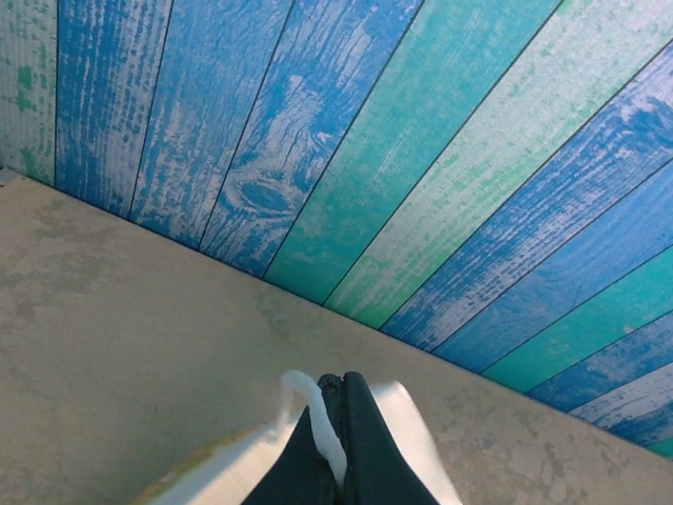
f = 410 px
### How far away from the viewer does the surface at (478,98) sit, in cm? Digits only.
38.0

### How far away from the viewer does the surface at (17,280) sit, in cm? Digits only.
40.8

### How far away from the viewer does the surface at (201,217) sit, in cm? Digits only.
51.6

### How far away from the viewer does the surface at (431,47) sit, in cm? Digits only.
35.7

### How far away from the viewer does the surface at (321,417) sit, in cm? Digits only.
7.1

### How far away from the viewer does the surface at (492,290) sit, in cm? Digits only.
54.0

